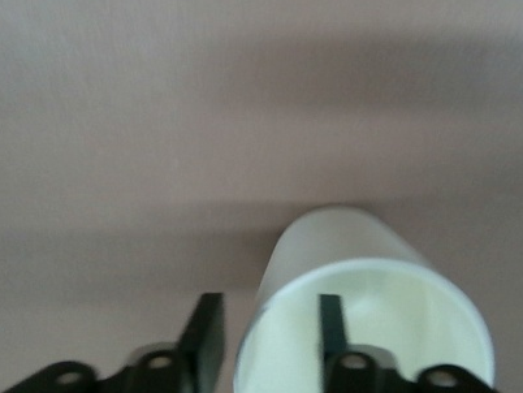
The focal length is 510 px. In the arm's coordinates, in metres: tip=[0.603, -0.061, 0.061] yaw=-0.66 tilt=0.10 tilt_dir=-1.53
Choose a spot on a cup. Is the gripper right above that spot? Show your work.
Cup: at (402, 307)
Spot straight below the gripper: (268, 322)
Offset right in the picture ≈ 0.056 m
Offset up in the picture ≈ -0.013 m, after correcting for the viewing angle (in raw pixels, the point is above the landing spot)
Picture right, in the arm's axes = (cos(yaw), sin(yaw)) = (cos(-0.66), sin(-0.66)) = (0.790, -0.613)
Picture up, in the arm's axes = (-sin(yaw), cos(yaw)) = (0.613, 0.790)
Move = offset right · picture right + offset up · picture up = 0.056 · (0.790, -0.613) + (-0.013) · (0.613, 0.790) = (0.036, -0.045) m
Target = tip + move = (0.603, -0.061) + (0.036, -0.045) = (0.639, -0.106) m
Length of the move = √(0.036² + (-0.045)²) = 0.058 m
Lined up (within 0.02 m)? 0.058 ≥ 0.02, so no
